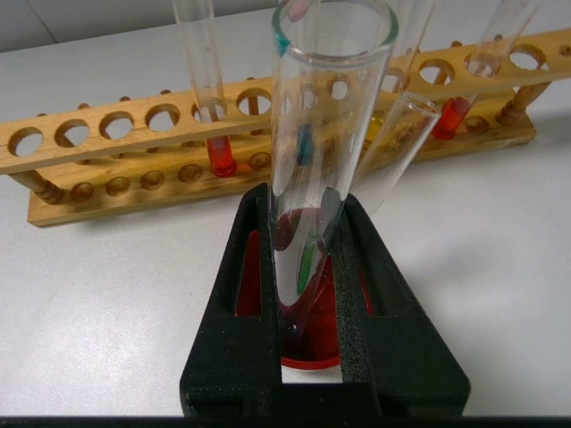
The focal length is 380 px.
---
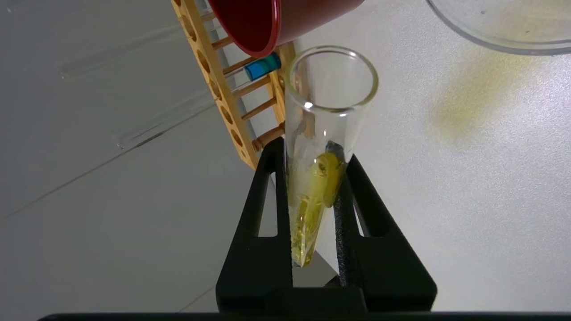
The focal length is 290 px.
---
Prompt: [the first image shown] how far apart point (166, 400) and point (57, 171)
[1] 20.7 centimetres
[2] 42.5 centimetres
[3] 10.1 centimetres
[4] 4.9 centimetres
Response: 1

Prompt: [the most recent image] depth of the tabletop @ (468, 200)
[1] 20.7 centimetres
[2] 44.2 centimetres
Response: 1

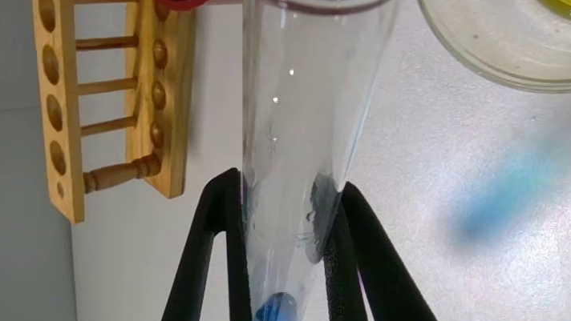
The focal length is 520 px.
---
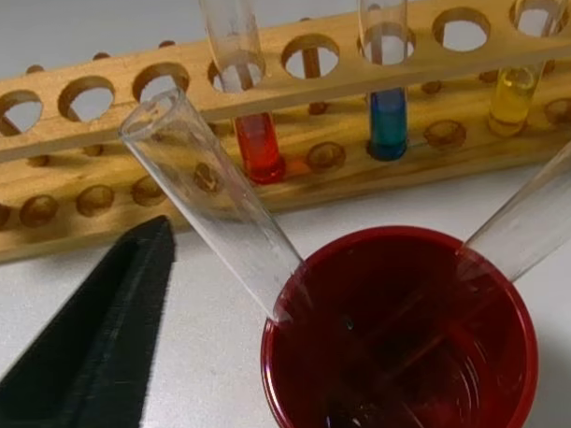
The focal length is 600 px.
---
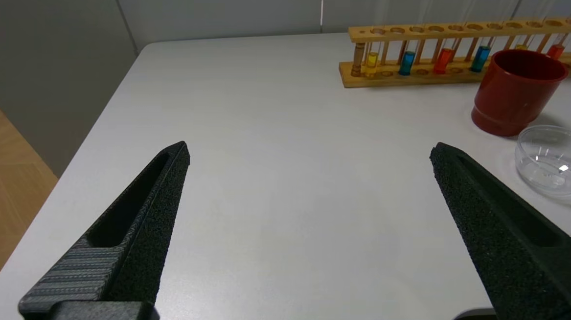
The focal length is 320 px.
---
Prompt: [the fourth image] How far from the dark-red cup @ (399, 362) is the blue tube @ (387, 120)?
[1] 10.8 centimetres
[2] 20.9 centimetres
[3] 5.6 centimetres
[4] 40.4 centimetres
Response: 1

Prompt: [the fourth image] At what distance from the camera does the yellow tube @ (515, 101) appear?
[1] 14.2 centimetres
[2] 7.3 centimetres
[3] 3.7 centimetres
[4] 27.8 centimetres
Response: 4

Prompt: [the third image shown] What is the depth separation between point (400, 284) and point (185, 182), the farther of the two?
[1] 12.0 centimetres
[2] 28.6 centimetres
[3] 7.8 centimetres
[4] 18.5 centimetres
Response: 2

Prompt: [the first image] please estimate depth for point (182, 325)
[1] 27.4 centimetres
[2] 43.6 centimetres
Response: 1

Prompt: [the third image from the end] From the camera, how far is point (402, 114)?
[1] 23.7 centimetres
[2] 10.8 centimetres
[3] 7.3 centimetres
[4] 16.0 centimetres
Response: 1

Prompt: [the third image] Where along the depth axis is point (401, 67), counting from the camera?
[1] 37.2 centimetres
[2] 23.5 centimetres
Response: 2

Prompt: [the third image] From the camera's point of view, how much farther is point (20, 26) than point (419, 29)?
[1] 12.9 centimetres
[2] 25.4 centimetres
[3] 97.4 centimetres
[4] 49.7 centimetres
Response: 2

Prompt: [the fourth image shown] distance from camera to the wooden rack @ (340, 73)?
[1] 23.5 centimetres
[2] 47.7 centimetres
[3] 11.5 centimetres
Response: 1

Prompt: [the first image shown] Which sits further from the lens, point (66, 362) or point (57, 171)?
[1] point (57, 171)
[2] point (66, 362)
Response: 1

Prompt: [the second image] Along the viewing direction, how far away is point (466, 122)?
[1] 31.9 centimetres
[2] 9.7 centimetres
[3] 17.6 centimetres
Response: 3

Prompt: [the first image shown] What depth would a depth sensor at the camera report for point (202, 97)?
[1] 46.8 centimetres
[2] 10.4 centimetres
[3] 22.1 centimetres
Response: 3

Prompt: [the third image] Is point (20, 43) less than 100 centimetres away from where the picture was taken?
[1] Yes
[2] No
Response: 1

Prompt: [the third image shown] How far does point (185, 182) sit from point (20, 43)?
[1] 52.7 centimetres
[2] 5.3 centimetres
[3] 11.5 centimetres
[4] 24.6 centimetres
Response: 4

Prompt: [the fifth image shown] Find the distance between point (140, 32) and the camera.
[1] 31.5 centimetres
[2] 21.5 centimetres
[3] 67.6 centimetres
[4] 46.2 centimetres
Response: 3

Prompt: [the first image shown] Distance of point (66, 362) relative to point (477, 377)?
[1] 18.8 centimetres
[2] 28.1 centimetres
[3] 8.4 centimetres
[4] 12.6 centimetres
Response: 2

